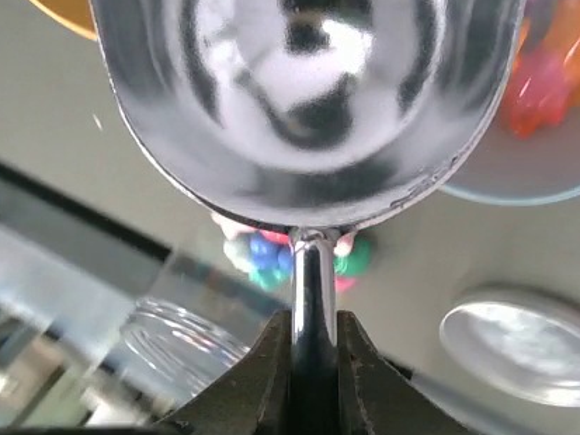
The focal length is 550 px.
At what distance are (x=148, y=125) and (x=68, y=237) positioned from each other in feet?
1.486

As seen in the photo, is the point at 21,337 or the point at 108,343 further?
the point at 21,337

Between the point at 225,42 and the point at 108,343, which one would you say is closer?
the point at 225,42

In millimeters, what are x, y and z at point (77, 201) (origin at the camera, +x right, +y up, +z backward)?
(-174, 13, -469)

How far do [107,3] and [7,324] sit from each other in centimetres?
392.0

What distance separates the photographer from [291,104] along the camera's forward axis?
0.365 ft

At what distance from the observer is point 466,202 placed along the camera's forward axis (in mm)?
218

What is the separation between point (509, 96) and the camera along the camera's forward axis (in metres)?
0.149

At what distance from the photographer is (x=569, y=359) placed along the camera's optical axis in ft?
0.826

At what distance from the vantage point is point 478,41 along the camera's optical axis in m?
0.107

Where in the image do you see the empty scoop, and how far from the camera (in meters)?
(305, 45), 0.106 meters

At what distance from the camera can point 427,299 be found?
289mm

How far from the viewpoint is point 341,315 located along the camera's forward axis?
13.4 centimetres

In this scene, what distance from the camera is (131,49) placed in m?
0.112

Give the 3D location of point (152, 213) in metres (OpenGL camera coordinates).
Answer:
(-0.096, 0.002, -0.397)

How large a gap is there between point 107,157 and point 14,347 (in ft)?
12.401

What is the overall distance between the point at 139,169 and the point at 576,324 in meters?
0.262

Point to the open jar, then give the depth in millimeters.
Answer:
(165, 333), 230 millimeters

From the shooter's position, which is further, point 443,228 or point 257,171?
point 443,228
